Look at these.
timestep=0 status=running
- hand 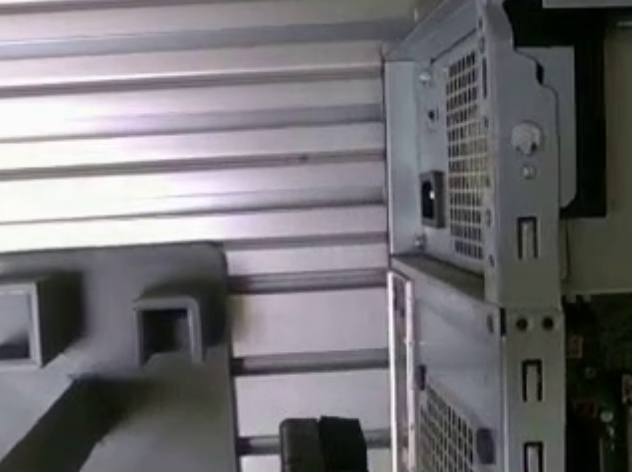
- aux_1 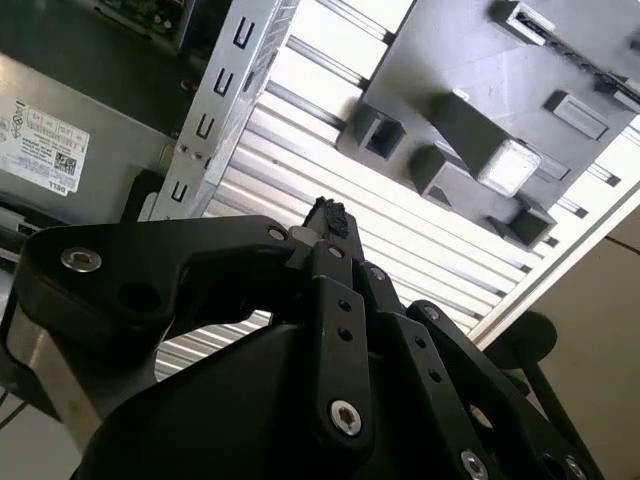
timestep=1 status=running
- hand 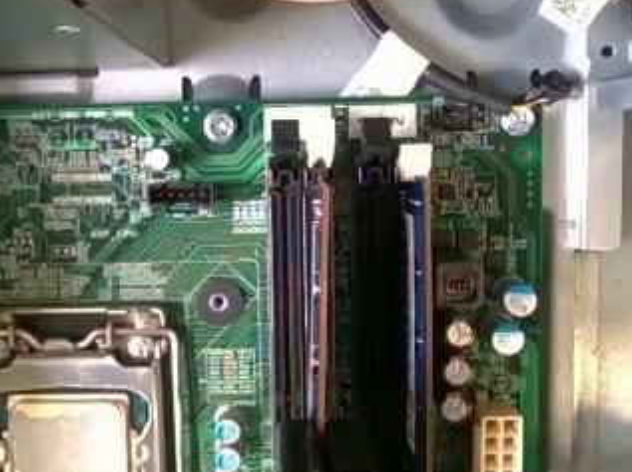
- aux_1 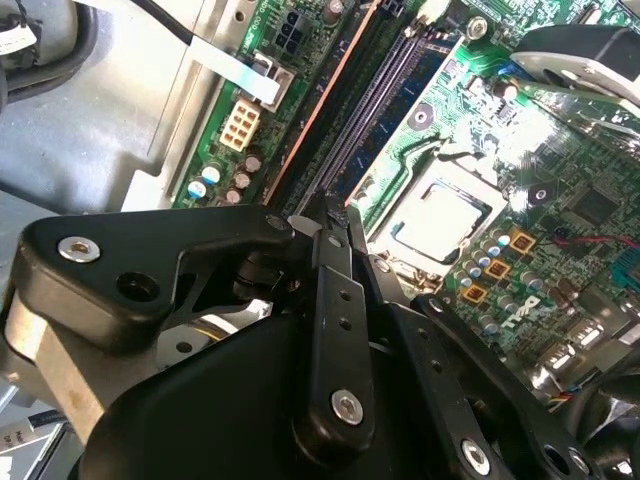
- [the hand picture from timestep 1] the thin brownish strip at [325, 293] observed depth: 17.3 cm
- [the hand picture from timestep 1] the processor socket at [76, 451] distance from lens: 19.3 cm
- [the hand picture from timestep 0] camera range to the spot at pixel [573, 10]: 21.6 cm
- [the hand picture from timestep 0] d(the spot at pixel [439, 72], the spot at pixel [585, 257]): 12.1 cm
